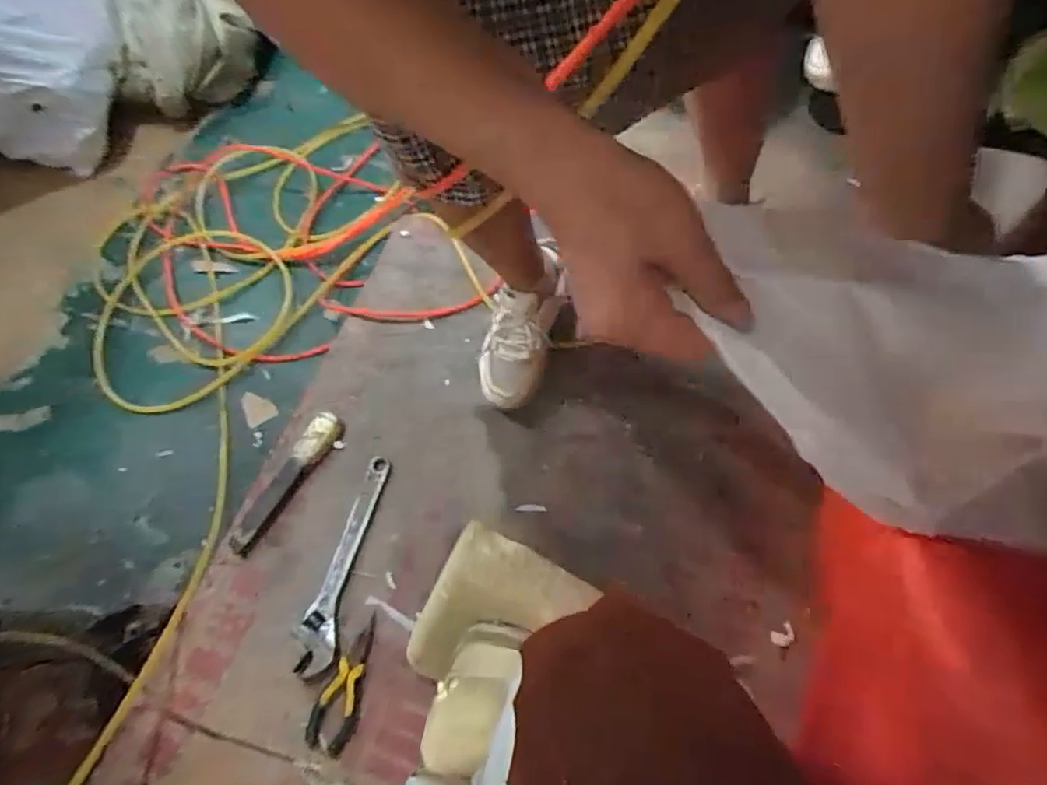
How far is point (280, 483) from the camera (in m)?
0.83
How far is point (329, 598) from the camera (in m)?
0.77
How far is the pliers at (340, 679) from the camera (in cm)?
72.8
